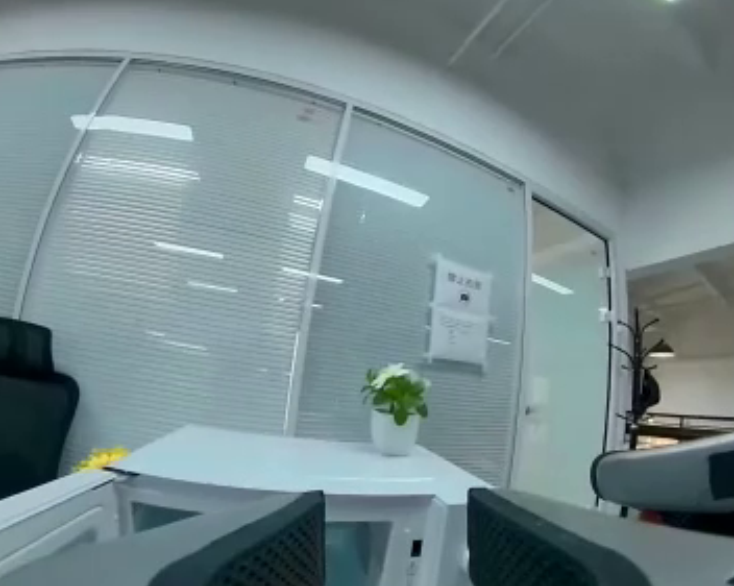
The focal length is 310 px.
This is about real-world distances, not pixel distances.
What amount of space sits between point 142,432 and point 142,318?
1.359ft

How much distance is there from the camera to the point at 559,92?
7.179 feet

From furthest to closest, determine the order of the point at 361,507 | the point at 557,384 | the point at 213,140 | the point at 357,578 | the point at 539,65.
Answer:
the point at 539,65 > the point at 557,384 > the point at 213,140 > the point at 357,578 > the point at 361,507

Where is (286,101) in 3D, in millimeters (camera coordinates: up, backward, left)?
(927, -1426, 393)

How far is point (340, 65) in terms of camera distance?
1.57 m

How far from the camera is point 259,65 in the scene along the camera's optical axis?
141.9cm

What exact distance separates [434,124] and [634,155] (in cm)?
194.3

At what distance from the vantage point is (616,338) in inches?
73.32

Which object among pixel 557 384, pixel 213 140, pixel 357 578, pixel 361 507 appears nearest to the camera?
pixel 361 507

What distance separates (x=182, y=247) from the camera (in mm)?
1145

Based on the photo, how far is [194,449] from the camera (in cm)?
37.3

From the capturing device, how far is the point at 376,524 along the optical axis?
32.5 centimetres

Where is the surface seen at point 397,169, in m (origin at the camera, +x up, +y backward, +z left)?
(0.609, -1.525, -0.141)

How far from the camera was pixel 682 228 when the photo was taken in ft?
5.25

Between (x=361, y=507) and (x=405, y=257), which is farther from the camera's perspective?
(x=405, y=257)

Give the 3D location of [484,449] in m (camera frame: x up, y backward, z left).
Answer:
(-0.760, -1.349, -0.572)

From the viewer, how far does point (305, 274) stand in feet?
4.17

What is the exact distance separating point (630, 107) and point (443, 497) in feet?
11.46

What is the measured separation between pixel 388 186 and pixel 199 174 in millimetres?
832

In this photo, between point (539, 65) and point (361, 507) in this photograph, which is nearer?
point (361, 507)

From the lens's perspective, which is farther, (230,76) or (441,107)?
(441,107)

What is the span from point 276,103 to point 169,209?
702mm

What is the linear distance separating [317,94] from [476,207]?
99.4 cm
